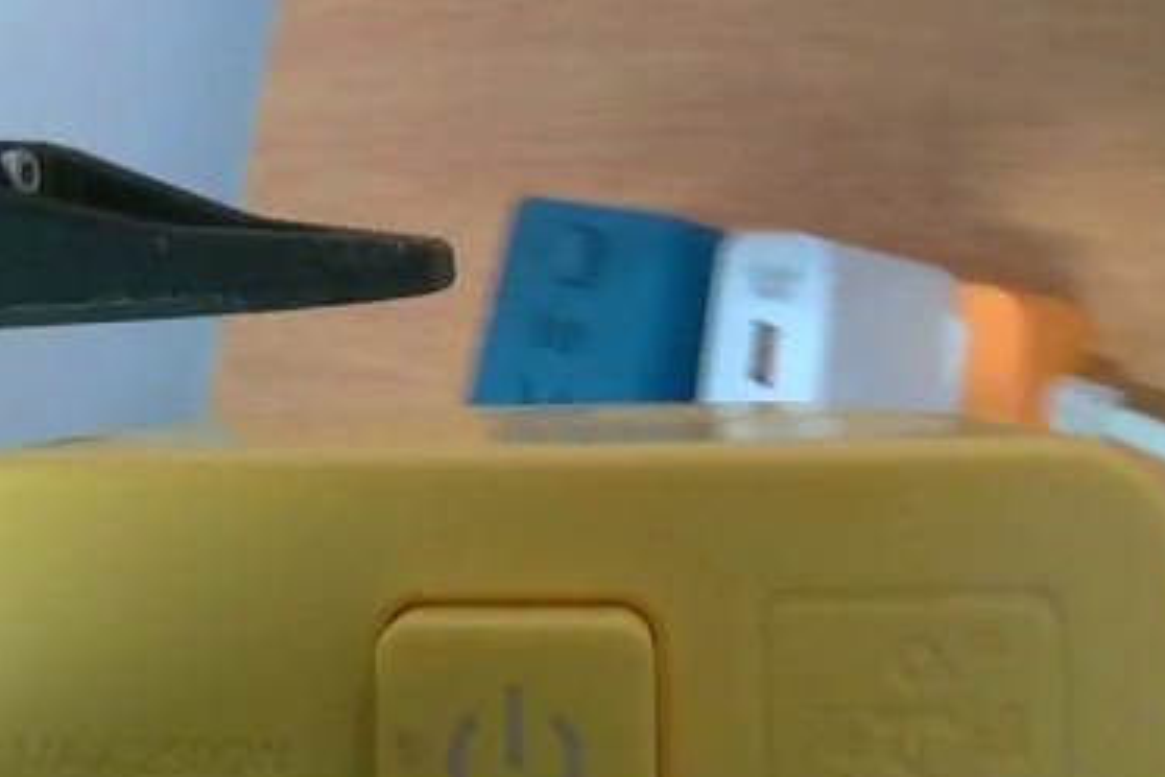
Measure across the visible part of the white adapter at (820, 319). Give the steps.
Physical size ≈ 5.7 cm
Edges: (708, 316), (958, 324)
Apparent size = sqrt((958 - 708)^2 + (324 - 316)^2) = 250 px
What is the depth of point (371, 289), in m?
0.146
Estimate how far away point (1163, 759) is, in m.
0.053
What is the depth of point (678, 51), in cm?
40.1
